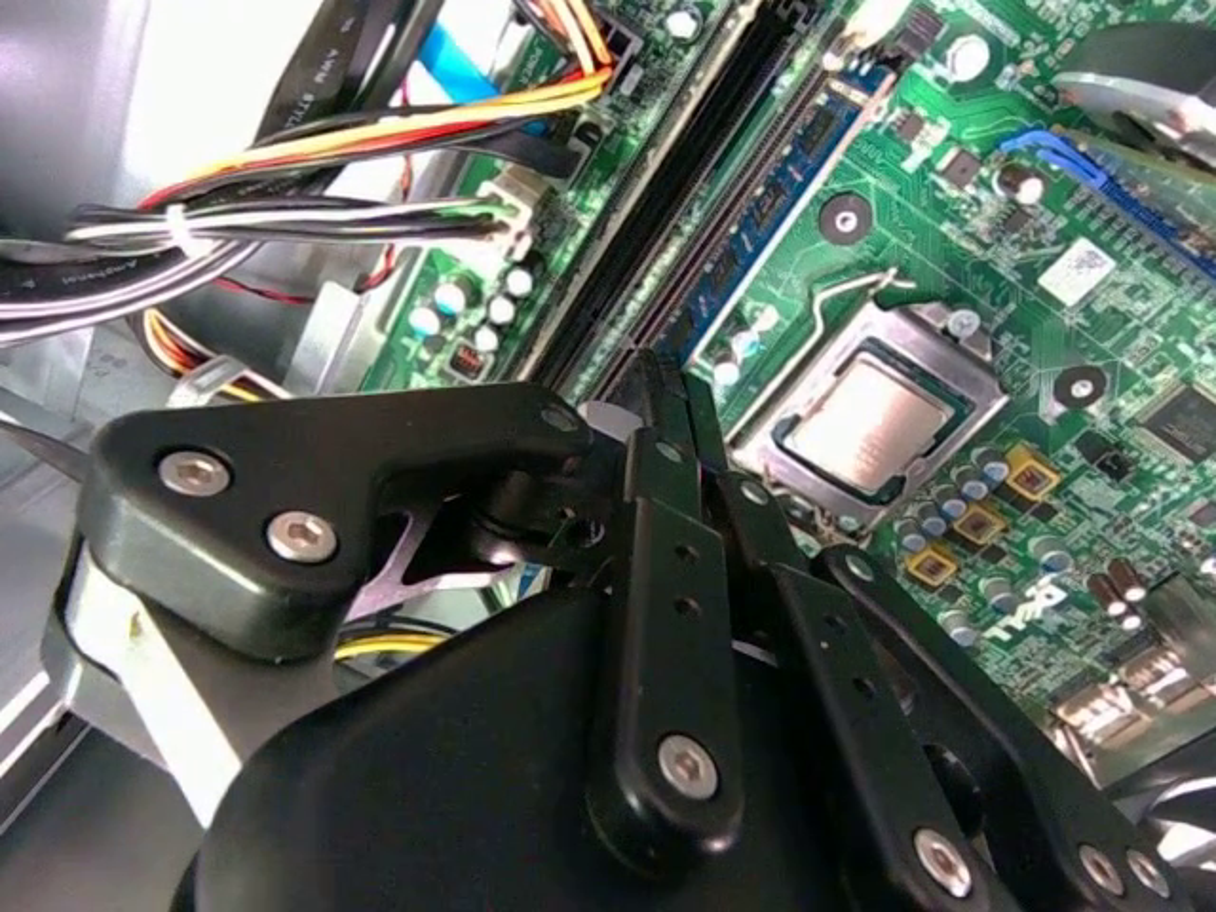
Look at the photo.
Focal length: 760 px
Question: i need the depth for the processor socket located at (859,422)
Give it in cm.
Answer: approximately 19.3cm

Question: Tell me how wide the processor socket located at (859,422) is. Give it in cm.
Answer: approximately 5.7cm

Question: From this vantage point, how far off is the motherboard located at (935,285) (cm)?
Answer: approximately 17.8cm

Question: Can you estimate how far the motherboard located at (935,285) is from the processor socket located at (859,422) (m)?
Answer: approximately 0.038m

